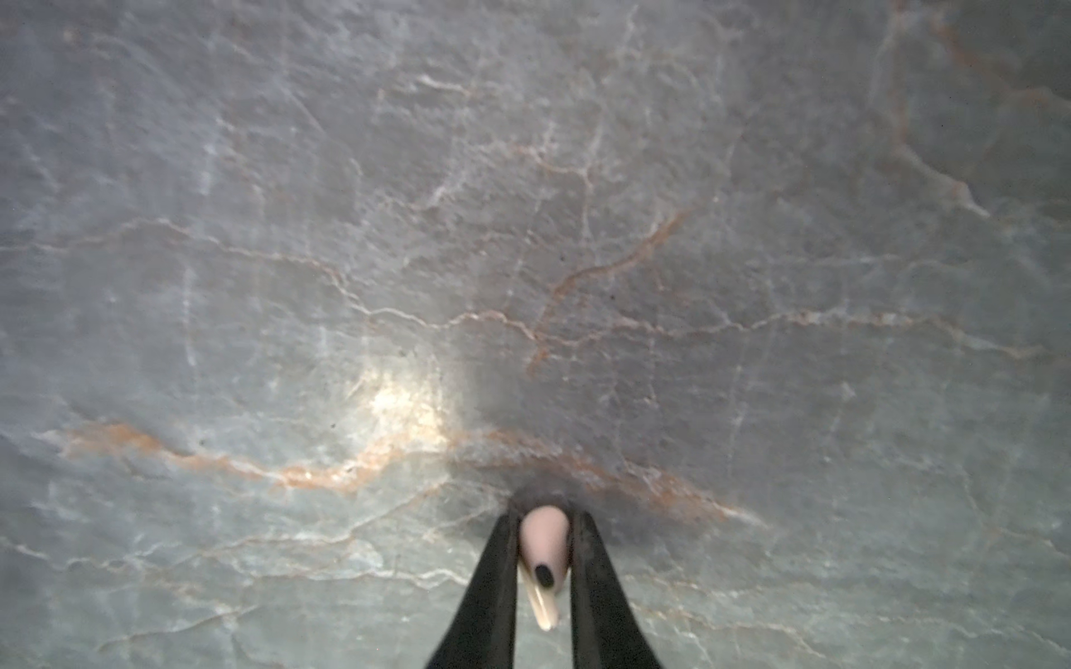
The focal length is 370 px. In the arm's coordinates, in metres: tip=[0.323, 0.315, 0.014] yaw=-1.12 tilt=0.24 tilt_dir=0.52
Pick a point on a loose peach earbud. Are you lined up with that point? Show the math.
Loose peach earbud: pixel (541, 547)
Where the gripper would land: (540, 539)
Offset right in the image ~ 0.000 m
Offset up in the image ~ 0.004 m
Image right, in the arm's axes = (cos(yaw), sin(yaw)) = (cos(-1.12), sin(-1.12)) = (0.436, -0.900)
Image up, in the arm's axes = (-sin(yaw), cos(yaw)) = (0.900, 0.436)
Move = offset right * image right + offset up * image up = 0.000 * (0.436, -0.900) + 0.004 * (0.900, 0.436) = (0.004, 0.002) m
Goal = tip + move = (0.323, 0.315) + (0.004, 0.002) = (0.327, 0.317) m
Distance to move = sqrt(0.004**2 + 0.002**2) = 0.004 m
Lined up (within 0.02 m)? 0.004 < 0.02, so yes
